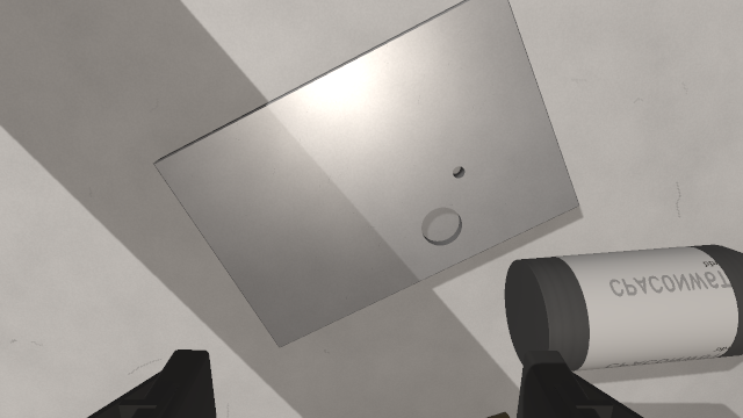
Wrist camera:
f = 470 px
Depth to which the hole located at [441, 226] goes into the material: 5mm
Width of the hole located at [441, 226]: 17mm
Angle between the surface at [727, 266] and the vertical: 24 degrees
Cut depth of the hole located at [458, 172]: 7mm
